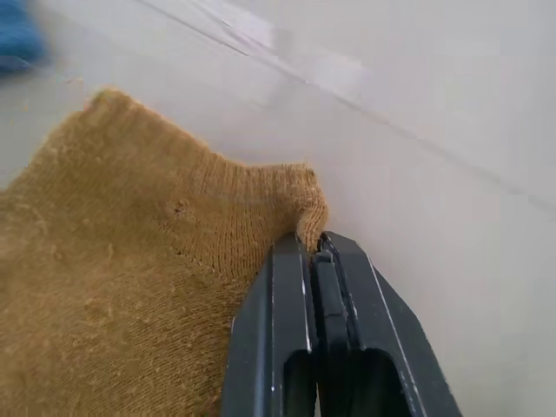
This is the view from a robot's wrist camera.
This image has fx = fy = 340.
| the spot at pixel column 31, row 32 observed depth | 0.121 metres |
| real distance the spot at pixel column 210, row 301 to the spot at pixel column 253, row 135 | 0.064 metres |
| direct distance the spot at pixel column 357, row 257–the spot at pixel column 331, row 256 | 0.006 metres |
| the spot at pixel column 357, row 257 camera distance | 0.076 metres |
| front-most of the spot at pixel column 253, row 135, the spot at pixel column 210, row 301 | the spot at pixel column 210, row 301 |
